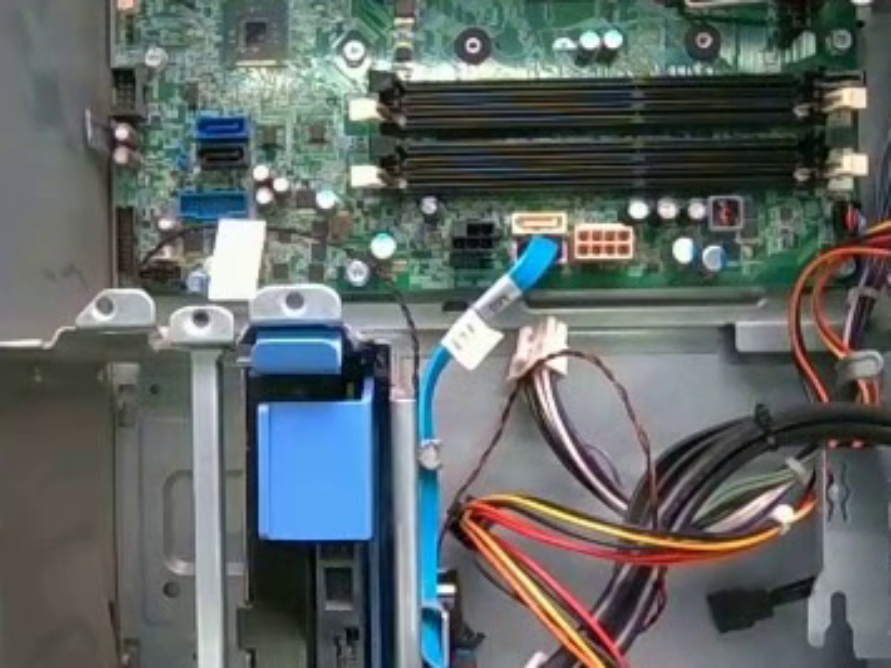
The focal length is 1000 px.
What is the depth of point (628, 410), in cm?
33.2
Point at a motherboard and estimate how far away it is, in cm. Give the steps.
Pixel: (412, 41)
Endpoints: (111, 31), (857, 31)
Apparent size = 857 − 111 = 746 px
Real size ≈ 24.4 cm
Distance from the camera = focal length × real size ÷ apparent size = 1000 × 24.4 ÷ 746 = 32.7 cm
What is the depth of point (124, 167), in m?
0.327
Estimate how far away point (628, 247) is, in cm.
31.6
